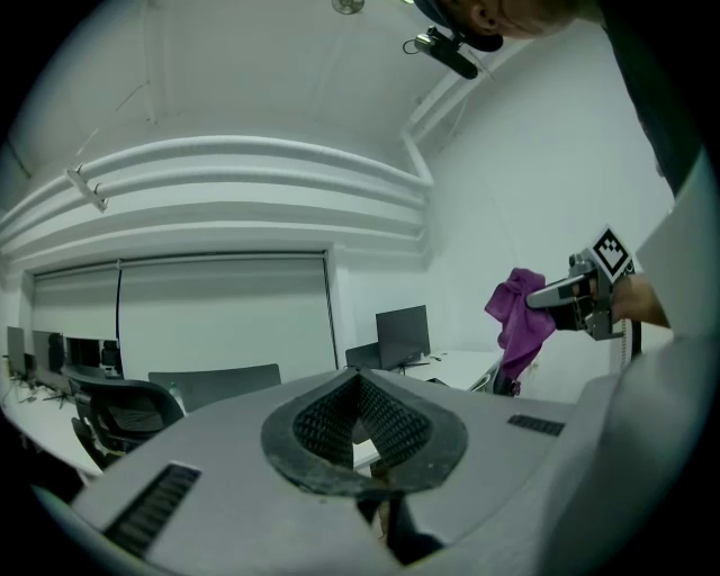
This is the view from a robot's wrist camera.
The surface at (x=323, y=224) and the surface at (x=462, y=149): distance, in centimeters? 162.2 cm.
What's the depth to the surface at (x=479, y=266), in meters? 1.301 m.
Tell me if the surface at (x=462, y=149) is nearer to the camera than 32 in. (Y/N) N.
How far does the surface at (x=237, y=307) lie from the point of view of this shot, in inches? 41.5 in.
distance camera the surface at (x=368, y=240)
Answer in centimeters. 145.7 cm.
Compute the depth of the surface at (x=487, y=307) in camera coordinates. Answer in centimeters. 29.0 cm.
